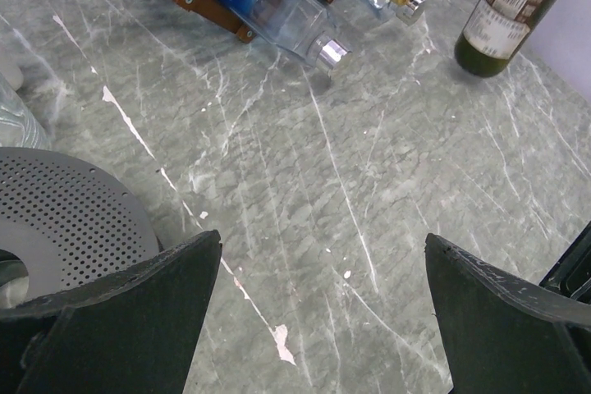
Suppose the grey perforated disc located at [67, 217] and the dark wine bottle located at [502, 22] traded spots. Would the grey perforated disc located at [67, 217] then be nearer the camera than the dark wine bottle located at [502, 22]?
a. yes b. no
b
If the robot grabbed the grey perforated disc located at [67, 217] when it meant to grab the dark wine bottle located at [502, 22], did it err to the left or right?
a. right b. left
b
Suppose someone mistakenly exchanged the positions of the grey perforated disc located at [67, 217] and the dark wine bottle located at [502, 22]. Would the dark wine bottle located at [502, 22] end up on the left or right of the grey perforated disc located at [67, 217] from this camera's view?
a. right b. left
b
